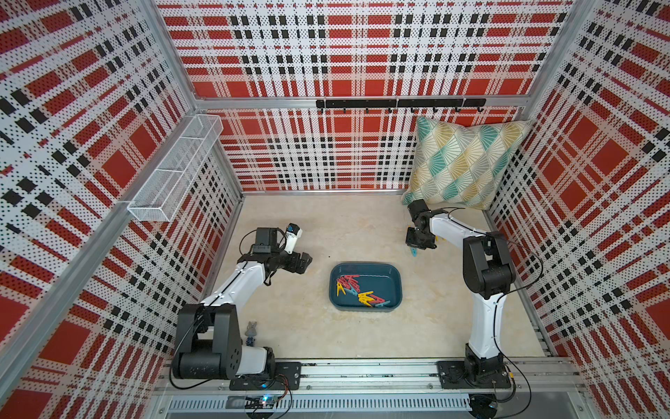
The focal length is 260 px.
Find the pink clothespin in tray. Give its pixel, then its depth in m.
(348, 281), 0.934 m
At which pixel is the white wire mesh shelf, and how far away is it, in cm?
(161, 196), 70.5 cm
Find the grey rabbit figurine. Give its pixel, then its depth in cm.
(251, 331), 81.4 cm
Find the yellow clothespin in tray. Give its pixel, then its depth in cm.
(364, 298), 89.7 cm
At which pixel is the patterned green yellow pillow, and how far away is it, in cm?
(456, 165), 96.4 cm
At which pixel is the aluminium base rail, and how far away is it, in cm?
(342, 390), 73.5 cm
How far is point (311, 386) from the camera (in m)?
0.743
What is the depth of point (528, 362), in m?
0.786
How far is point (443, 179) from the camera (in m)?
1.016
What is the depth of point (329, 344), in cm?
81.4
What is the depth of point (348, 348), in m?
0.803
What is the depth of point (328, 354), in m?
0.803
